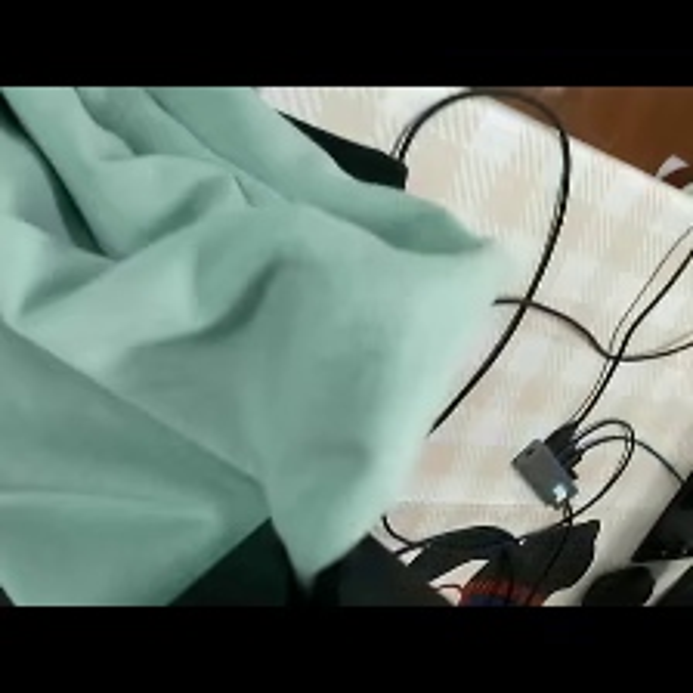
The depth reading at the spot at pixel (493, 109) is forty-seven centimetres.
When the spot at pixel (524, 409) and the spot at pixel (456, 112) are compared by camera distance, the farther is the spot at pixel (524, 409).
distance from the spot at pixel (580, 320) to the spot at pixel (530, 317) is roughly seven centimetres
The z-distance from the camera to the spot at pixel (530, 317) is sixty centimetres.
